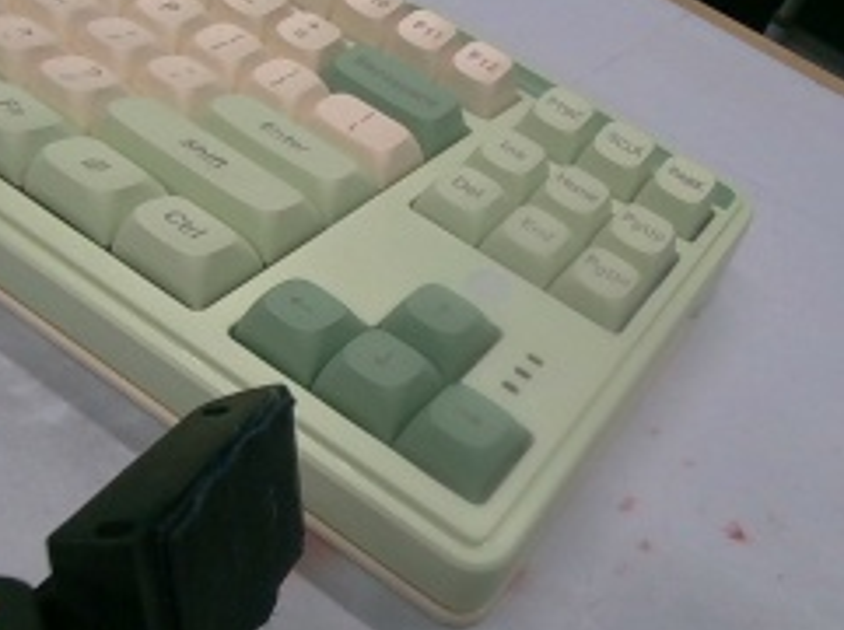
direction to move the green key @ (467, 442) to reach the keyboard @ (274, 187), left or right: left
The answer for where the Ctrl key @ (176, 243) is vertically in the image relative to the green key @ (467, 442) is up.
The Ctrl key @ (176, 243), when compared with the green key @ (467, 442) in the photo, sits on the left.
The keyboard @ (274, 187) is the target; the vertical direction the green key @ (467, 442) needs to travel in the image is up.
